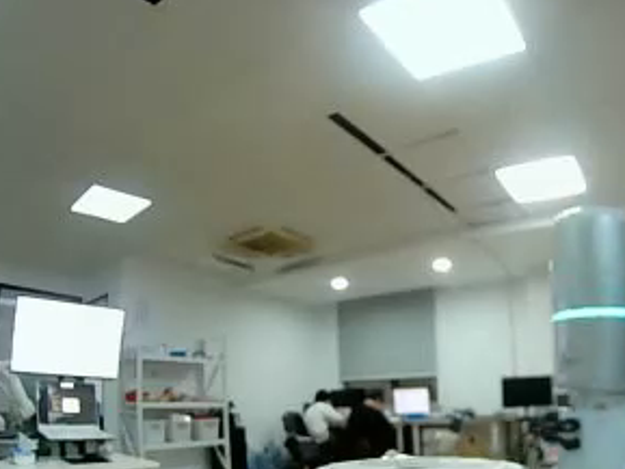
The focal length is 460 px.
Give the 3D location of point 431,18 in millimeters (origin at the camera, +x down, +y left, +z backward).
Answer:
(-987, -454, -1844)

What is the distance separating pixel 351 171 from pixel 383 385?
331.4cm

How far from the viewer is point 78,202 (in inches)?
142.73

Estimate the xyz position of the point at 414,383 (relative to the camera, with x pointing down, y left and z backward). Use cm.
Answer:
(185.5, -124.5, -538.7)

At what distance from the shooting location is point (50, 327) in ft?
6.533

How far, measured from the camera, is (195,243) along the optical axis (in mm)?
4784

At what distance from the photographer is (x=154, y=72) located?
2340 mm

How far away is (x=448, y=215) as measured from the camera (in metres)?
4.004

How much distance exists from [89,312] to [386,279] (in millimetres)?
3965

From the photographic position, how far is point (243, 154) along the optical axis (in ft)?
10.423

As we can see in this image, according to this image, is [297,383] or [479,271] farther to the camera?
[297,383]

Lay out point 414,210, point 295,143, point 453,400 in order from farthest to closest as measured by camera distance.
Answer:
point 453,400, point 414,210, point 295,143

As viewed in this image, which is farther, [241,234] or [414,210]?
[241,234]

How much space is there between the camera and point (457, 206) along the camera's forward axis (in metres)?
3.828

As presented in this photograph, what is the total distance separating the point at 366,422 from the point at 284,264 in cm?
209.8

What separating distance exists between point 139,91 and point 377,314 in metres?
4.400

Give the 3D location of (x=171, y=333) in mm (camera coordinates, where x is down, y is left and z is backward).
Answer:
(1055, 1661, -5077)

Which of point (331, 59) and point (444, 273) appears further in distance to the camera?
point (444, 273)

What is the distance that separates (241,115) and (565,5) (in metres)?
1.879

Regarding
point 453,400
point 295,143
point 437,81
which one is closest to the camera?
point 437,81

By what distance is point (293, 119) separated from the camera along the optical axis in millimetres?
2810

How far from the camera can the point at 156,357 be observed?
4512 mm

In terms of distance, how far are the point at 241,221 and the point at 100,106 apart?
195.2 centimetres
